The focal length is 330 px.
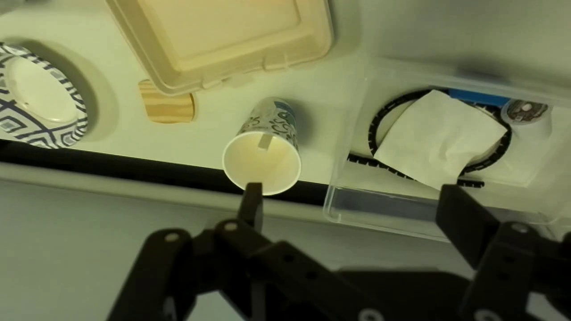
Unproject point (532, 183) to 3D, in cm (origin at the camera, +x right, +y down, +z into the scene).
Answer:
(36.7, 3.3, 49.2)

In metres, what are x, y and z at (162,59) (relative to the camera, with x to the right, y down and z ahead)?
(-0.158, -0.128, 0.410)

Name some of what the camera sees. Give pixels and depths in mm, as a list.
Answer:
- short strip (265,141): 424 mm

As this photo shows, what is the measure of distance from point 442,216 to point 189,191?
0.49 metres

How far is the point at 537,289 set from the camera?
115 millimetres

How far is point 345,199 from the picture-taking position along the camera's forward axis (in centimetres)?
53.1

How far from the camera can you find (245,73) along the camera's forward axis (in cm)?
38.8

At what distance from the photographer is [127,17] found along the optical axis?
0.37 m

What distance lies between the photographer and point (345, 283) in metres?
0.08

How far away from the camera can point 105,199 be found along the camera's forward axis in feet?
1.83

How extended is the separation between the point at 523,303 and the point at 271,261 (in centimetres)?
5.9

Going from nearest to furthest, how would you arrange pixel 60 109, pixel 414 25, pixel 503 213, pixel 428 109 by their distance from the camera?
pixel 414 25 → pixel 428 109 → pixel 60 109 → pixel 503 213

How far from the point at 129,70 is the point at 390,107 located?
0.35m

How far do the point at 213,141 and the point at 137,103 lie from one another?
11.8 centimetres

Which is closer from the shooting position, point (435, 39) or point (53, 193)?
point (435, 39)

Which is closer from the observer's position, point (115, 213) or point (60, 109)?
point (60, 109)

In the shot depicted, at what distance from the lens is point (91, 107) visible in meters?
0.47

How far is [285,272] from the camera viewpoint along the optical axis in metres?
0.09
